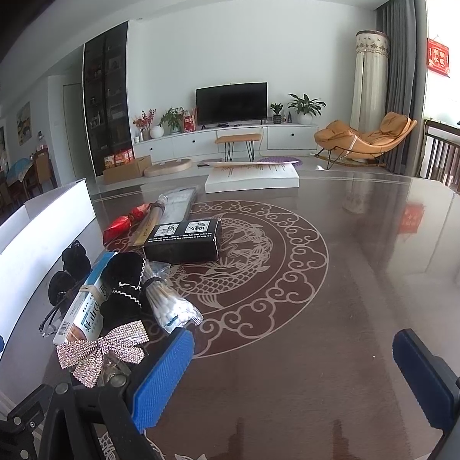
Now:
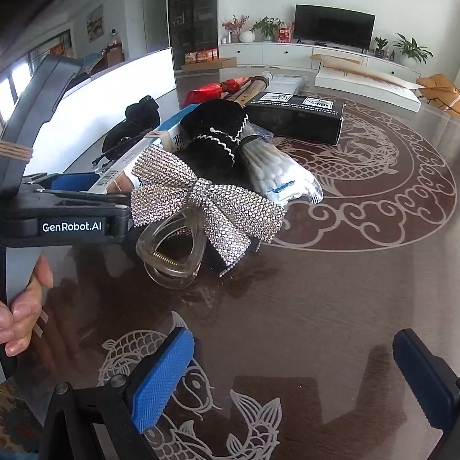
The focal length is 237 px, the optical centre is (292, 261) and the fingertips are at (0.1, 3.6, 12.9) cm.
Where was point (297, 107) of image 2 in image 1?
[180, 238]
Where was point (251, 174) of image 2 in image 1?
[153, 314]
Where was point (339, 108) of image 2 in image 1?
[213, 227]
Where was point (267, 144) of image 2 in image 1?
[161, 284]
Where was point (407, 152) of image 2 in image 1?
[280, 241]
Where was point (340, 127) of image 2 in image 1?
[217, 244]
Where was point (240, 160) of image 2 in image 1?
[146, 301]
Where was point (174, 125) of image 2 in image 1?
[97, 278]
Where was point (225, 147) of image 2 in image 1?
[131, 297]
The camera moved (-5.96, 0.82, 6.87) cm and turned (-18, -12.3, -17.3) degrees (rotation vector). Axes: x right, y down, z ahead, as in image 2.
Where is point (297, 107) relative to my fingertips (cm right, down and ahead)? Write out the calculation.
In image 1: (180, 238)
Lens distortion: too large to triangulate
Depth by eye ≈ 20.2 cm
Right of the camera ≈ 0.5 cm
Down from the camera ≈ -15.6 cm
Offset = (right, down, depth) - fingertips = (0.5, -15.6, 20.2) - (0.1, 3.6, 12.9) = (0.4, -19.2, 7.3) cm
Would closing now pinch that exact spot? no
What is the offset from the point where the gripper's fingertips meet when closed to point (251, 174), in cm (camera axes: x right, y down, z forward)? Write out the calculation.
In image 1: (153, 314)
Lens distortion: too large to triangulate
Depth by eye ≈ 14.8 cm
Right of the camera ≈ -2.7 cm
Down from the camera ≈ -5.8 cm
Offset = (right, down, depth) - fingertips = (-2.7, -5.8, 14.8) - (0.1, 3.6, 12.9) = (-2.8, -9.4, 1.9) cm
Would closing now pinch that exact spot? no
